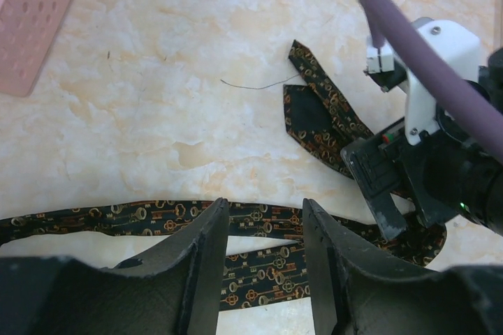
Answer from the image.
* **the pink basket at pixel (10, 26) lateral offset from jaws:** left by 0.19 m
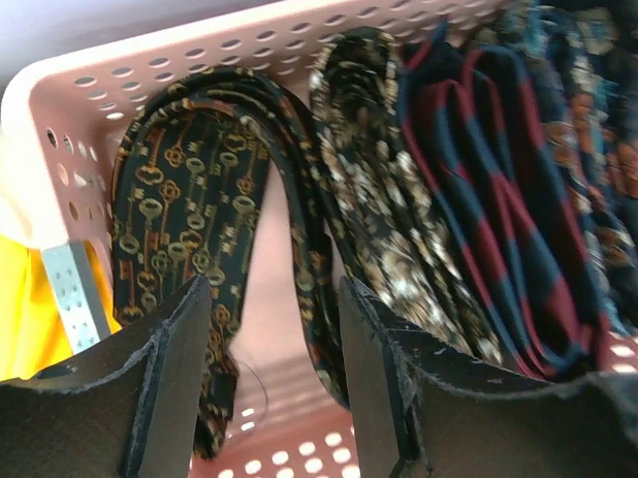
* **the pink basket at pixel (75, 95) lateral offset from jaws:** left by 0.08 m
